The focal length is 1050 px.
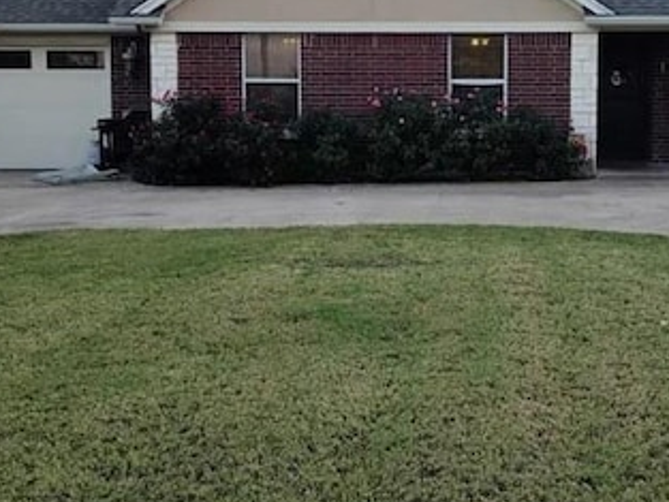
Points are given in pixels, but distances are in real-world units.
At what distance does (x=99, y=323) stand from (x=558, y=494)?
3.22 metres

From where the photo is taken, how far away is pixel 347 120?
15.5 metres

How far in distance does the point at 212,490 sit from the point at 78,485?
0.47 metres

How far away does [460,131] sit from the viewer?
15.3 metres

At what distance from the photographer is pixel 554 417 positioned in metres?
4.31

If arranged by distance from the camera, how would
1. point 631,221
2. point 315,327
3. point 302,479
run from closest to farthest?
point 302,479
point 315,327
point 631,221

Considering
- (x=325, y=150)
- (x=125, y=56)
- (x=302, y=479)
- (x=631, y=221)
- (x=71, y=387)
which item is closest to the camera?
(x=302, y=479)

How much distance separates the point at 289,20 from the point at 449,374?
12.2m

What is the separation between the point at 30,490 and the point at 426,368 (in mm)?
1900

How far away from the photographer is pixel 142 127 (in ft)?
53.0

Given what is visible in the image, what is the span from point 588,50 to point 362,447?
1310 centimetres

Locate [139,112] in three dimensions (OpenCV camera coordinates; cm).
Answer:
(-318, -230, 1769)

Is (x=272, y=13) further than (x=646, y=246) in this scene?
Yes

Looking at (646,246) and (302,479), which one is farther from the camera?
(646,246)

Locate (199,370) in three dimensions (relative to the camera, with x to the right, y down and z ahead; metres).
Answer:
(-0.62, 0.56, 5.06)

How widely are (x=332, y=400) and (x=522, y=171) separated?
1151 cm

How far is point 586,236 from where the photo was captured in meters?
9.05

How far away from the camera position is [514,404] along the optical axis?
14.6 feet

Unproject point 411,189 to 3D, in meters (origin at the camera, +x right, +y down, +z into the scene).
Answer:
(1.06, -0.85, 14.33)

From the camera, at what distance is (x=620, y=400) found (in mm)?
4474

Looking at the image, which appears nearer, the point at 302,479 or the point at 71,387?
the point at 302,479

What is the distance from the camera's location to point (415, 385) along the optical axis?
474 cm

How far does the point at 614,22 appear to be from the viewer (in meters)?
15.7
